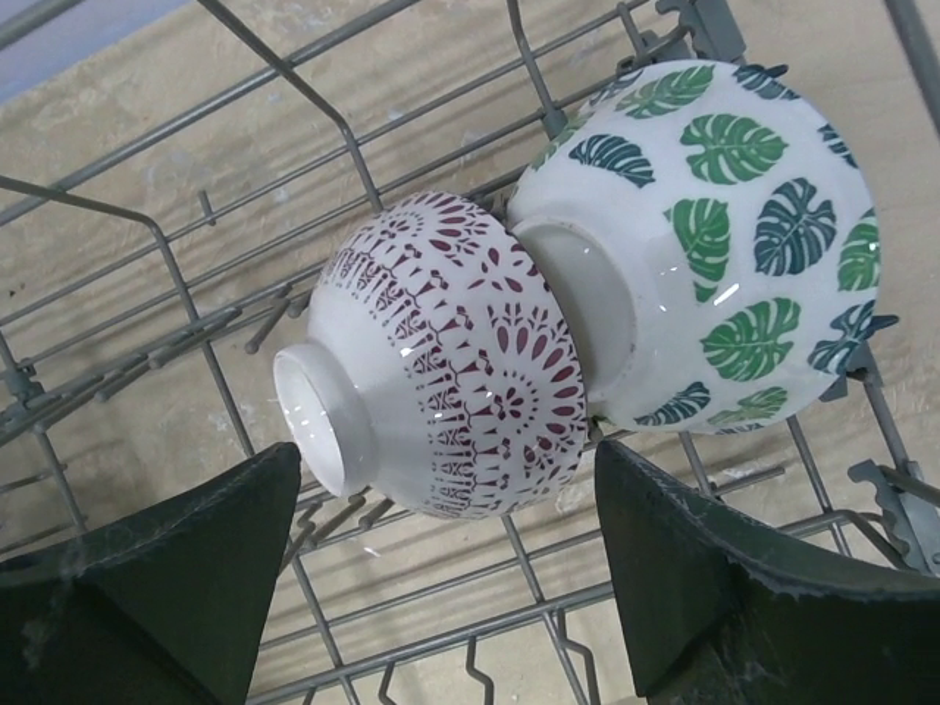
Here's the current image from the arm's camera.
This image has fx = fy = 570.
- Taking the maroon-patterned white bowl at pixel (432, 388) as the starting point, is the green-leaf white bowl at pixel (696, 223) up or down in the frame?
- up
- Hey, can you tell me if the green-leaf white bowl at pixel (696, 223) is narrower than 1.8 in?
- no
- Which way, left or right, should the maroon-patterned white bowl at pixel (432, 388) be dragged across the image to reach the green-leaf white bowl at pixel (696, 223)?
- right
